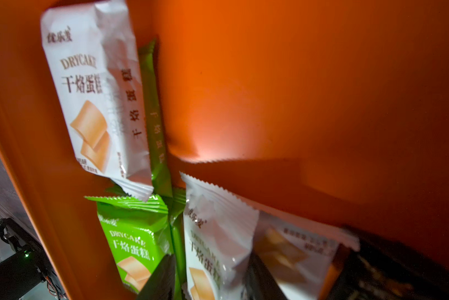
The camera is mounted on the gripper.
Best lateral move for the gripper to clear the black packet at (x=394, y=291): left.
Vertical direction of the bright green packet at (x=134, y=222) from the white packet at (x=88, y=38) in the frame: down
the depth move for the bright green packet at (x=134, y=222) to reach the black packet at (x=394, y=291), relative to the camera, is closer
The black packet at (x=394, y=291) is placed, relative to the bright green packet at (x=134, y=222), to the right in this shot.
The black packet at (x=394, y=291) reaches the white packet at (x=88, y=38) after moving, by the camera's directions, 12 cm to the left, 9 cm up and 0 cm forward.
